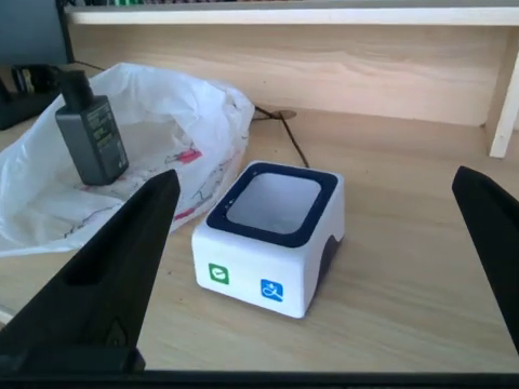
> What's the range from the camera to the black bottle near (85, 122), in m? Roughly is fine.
That's 0.43 meters.
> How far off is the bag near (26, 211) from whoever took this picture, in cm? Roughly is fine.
I'd say 40 centimeters.
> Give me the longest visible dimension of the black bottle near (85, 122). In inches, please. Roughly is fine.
It's about 6 inches long.
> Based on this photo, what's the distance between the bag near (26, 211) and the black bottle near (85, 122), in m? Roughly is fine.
Around 0.12 meters.
